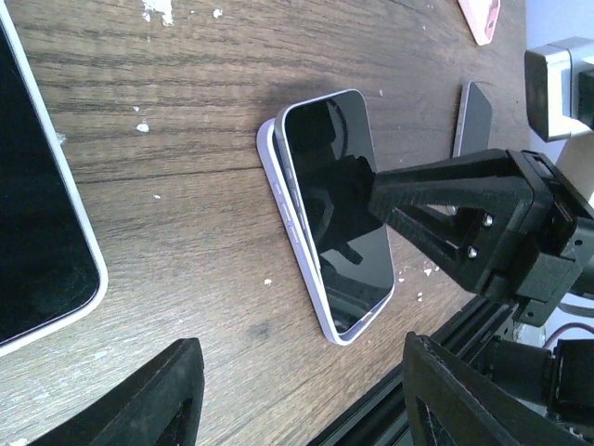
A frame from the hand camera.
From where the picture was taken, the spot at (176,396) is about 76 mm away.
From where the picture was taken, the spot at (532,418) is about 54 mm away.
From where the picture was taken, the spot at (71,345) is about 138 mm away.
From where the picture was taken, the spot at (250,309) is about 198 mm away.
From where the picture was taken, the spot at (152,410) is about 65 mm away.
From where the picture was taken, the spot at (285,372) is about 217 mm away.
